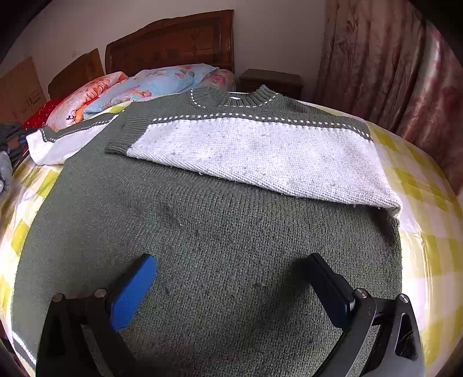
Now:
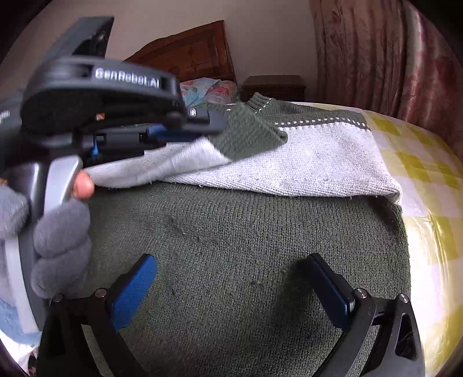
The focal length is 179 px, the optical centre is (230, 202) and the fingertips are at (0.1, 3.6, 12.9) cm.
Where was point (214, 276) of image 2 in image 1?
[214, 276]
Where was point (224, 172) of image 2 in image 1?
[228, 162]
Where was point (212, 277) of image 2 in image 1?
[212, 276]
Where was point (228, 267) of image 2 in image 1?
[230, 266]
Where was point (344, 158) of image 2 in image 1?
[349, 166]
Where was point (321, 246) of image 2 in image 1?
[325, 251]
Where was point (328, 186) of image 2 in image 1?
[335, 192]
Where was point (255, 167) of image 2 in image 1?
[262, 161]
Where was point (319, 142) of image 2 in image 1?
[325, 146]
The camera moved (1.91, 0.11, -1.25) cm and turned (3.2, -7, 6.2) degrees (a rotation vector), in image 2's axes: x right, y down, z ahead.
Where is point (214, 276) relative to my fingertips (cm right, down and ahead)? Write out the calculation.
In image 1: (214, 276)
Lens distortion: small
Without the rotation = (214, 276) rotated by (-3.2, 7, -6.2) degrees = (245, 288)
Disparity in x = 245 − 214 = 31 px
Pixels from centre = 245 − 230 = 15 px
Depth = (focal length × move right − pixels from centre × move ahead) / disparity = (179 × 1.91 − 15 × (-1.25)) / 31 = (341.89 − (-18.75)) / 31 = 360.64 / 31 = 11.6 cm
Right of the camera ≈ -1.1 cm
Down from the camera ≈ 5.1 cm
From the fingertips = (right, down, depth) − fingertips = (-1.1, 5.1, 11.6) − (0.1, 3.6, 12.9) = (-1.2, 1.5, -1.3) cm
Between the fingers? maybe
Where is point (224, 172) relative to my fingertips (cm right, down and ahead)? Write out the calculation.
In image 1: (228, 162)
Lens distortion: small
Without the rotation = (228, 162) rotated by (-3.2, 7, -6.2) degrees = (246, 171)
Disparity in x = 246 − 224 = 22 px
Pixels from centre = 246 − 230 = 16 px
Depth = (focal length × move right − pixels from centre × move ahead) / disparity = (179 × 1.91 − 16 × (-1.25)) / 22 = (341.89 − (-20)) / 22 = 361.89 / 22 = 16.4 cm
Right of the camera = (x − centre x) × depth / focal length = (224 − 230) × 16.4 / 179 = -0.5 cm
Down from the camera = (y − centre y) × depth / focal length = (172 − 202) × 16.4 / 179 = -2.7 cm
From the fingertips = (right, down, depth) − fingertips = (-0.5, -2.7, 16.4) − (0.1, 3.6, 12.9) = (-0.6, -6.3, 3.5) cm
Between the fingers? no
